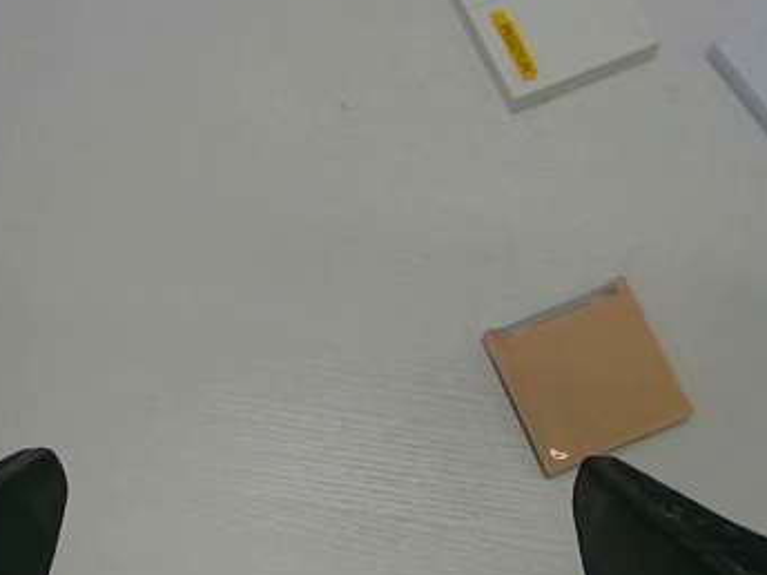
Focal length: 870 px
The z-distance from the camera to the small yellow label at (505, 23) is 16.0 inches.
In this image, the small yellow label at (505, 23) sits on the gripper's right.
